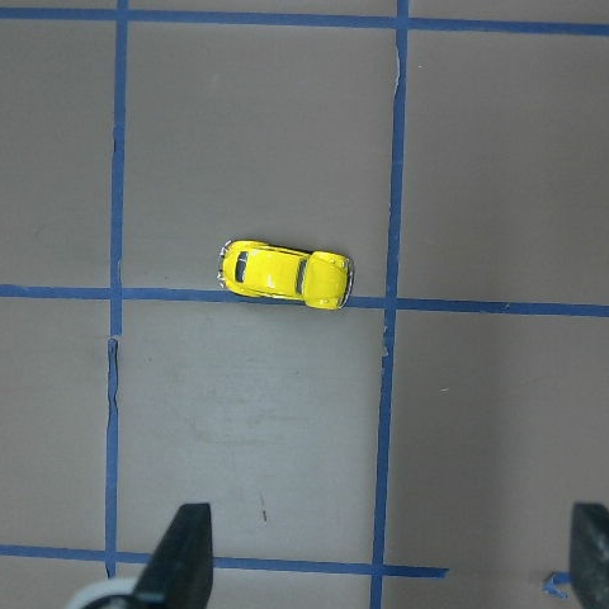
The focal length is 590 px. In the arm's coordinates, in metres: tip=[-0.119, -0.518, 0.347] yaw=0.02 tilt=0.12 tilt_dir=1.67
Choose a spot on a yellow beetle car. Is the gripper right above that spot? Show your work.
Yellow beetle car: at (254, 267)
Going straight down, the gripper lands at: (363, 373)
Error right in the image ≈ -0.087 m
Error up in the image ≈ 0.093 m
Image right, in the arm's axes = (cos(yaw), sin(yaw)) = (cos(0.02), sin(0.02)) = (1.000, 0.020)
Image up, in the arm's axes = (-sin(yaw), cos(yaw)) = (-0.020, 1.000)
Move = error right × image right + error up × image up = -0.087 × (1.000, 0.020) + 0.093 × (-0.020, 1.000) = (-0.089, 0.091) m
Target = tip + move = (-0.119, -0.518) + (-0.089, 0.091) = (-0.208, -0.427) m
Length of the move = √((-0.089)² + 0.091²) = 0.127 m
Lined up (within 0.02 m)? 0.127 ≥ 0.02, so no
